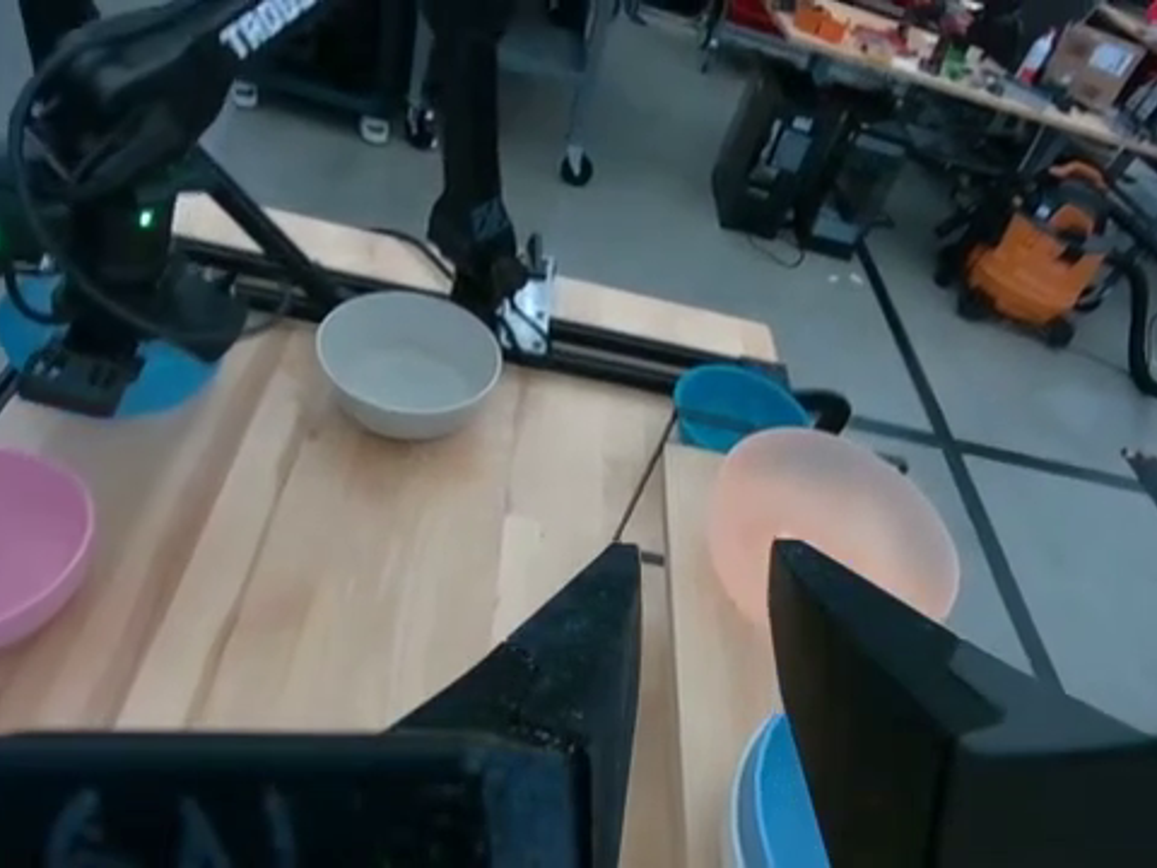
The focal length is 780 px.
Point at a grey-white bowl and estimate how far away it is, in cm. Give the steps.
Pixel: (410, 358)
Opposite edges: (321, 366), (500, 366)
Span in pixels = 500 - 321 = 179 px
Actual span ≈ 16.8 cm
Depth = focal length * actual span / span in pixels = 780 * 16.8 / 179 = 73.2 cm
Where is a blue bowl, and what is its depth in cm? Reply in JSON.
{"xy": [736, 401], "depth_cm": 85.2}
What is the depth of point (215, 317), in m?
0.561
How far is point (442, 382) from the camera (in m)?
0.796
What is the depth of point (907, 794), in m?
0.065
